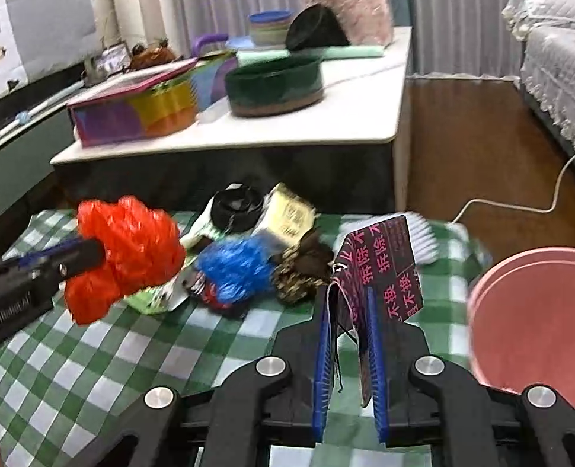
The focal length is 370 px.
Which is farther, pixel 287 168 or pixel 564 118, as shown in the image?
pixel 564 118

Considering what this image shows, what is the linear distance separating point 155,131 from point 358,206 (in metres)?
0.307

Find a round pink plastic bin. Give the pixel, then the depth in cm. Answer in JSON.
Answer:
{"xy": [574, 342], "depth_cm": 36.0}

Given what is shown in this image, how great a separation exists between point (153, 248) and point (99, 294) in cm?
4.7

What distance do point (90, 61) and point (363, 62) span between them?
62.21 inches

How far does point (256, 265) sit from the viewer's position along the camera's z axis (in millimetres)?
328

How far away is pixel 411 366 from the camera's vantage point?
0.077m

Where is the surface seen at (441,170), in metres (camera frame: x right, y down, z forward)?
(0.482, -0.195, 1.057)

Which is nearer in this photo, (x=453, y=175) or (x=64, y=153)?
(x=64, y=153)

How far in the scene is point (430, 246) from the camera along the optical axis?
32.9 centimetres

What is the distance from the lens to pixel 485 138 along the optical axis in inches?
47.30

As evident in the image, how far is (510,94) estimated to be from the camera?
158.9 cm

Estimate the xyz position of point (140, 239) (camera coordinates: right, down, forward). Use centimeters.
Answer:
(-9.4, 0.5, 21.7)

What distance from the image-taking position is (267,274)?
0.333 meters

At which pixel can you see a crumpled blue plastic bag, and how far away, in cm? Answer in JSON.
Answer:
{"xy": [236, 270], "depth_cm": 32.3}

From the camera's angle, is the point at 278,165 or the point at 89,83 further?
the point at 89,83

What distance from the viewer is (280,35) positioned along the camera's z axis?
2.697 ft

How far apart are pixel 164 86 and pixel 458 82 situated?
199.6 centimetres

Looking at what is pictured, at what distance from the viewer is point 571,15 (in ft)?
3.289
